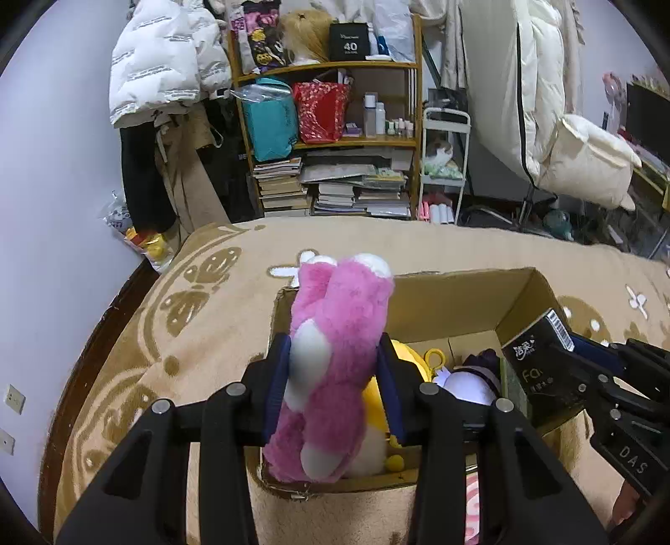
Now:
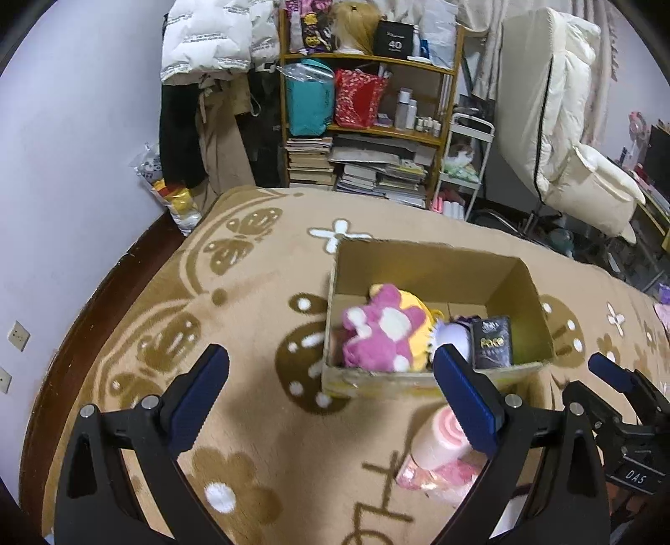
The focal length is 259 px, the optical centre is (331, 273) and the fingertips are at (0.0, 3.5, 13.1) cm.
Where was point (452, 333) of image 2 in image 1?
[462, 387]
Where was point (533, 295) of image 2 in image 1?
[556, 308]
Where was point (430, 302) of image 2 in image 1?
[424, 341]
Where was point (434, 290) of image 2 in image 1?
[426, 328]
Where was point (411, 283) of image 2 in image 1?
[392, 326]
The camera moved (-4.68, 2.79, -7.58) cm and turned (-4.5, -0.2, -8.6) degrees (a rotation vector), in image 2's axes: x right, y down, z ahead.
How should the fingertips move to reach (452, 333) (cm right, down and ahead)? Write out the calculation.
In image 1: (462, 387)
Lens distortion: too large to triangulate
Depth by eye ~ 26.8 cm
Right of the camera ~ 13.9 cm
Down from the camera ~ 6.8 cm
Offset = (right, down, depth) - fingertips = (13.9, 6.8, 26.8) - (0.0, 3.5, 13.1) = (13.9, 3.3, 13.7) cm
Would closing now pinch that exact spot? no
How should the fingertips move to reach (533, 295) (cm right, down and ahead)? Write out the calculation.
In image 1: (556, 308)
Lens distortion: too large to triangulate
Depth by eye ~ 23.8 cm
Right of the camera ~ 24.1 cm
Down from the camera ~ 2.6 cm
Offset = (right, down, depth) - fingertips = (24.1, 2.6, 23.8) - (0.0, 3.5, 13.1) = (24.1, -0.9, 10.7) cm
Would closing now pinch that exact spot? no
